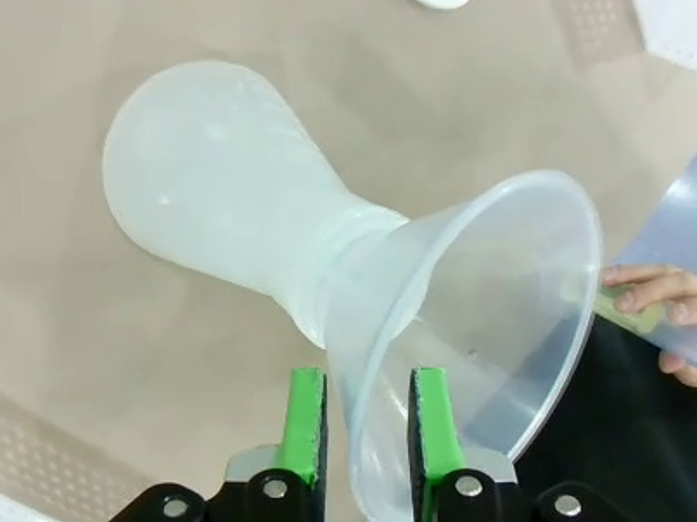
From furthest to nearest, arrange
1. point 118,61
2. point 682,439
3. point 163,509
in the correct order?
point 682,439 > point 118,61 > point 163,509

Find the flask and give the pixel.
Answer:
(213, 192)

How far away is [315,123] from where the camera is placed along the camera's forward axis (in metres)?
0.348

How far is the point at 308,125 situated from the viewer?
0.346 meters

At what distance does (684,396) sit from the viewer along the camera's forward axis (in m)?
0.500

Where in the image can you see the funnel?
[504, 291]

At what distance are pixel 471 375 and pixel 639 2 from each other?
1.326ft

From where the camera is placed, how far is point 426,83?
0.378 meters

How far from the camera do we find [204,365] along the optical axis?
370 millimetres

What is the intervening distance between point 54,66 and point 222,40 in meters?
0.086

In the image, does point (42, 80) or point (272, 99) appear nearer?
point (42, 80)

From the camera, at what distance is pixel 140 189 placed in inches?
11.80

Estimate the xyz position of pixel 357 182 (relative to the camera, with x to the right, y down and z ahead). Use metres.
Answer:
(0.005, -0.048, 0.378)

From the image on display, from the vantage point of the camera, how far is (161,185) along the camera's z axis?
288 mm

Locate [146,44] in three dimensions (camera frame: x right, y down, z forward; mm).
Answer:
(-98, -105, 281)

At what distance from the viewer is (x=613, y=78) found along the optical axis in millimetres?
469

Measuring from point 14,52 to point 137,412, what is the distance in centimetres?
21.7

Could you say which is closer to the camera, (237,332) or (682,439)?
(237,332)

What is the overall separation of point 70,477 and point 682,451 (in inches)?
18.61
